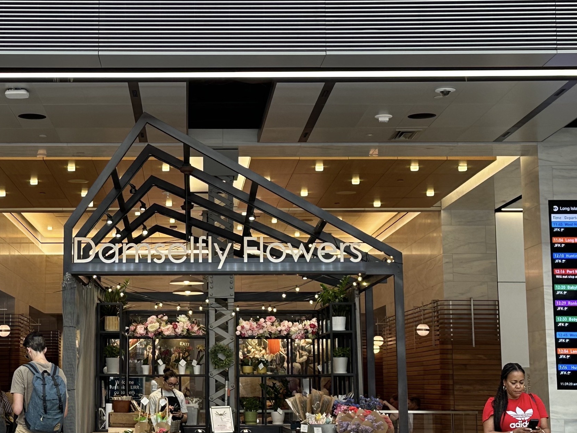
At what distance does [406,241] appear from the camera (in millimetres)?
19156

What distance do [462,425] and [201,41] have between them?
8.51 m

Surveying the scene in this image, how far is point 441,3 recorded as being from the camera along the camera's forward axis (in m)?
8.39

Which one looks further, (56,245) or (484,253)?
(56,245)

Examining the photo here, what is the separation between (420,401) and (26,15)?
12.1 meters

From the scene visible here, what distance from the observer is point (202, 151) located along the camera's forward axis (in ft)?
29.8

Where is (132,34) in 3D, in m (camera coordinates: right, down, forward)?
(-1.29, -1.50, 8.15)

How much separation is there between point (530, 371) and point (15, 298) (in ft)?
33.9

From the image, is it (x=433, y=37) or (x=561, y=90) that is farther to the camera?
(x=561, y=90)

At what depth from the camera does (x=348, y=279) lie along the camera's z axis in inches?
433

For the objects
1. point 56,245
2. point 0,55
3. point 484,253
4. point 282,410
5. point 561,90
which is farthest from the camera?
point 56,245

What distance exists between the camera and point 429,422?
47.3ft

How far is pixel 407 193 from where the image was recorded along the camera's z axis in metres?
15.6

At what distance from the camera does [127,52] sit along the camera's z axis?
813 cm

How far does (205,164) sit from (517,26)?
15.6ft

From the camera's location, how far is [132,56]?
8159mm

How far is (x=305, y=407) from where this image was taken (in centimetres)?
1063

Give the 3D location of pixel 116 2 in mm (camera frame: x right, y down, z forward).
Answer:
(-1414, -1762, 8129)

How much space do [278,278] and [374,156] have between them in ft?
12.5

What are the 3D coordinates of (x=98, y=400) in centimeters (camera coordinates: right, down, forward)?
(-208, 201, 1077)

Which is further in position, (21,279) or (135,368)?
(21,279)

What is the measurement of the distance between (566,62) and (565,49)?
0.57 feet

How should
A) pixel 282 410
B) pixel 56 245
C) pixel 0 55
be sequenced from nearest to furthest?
pixel 0 55 < pixel 282 410 < pixel 56 245
